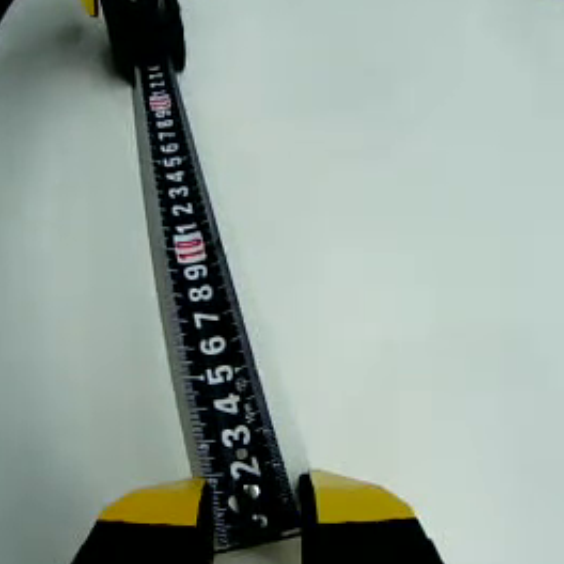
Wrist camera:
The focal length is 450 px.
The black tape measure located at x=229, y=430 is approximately 0.027 m in width.
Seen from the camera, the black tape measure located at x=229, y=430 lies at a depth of 0.125 m.
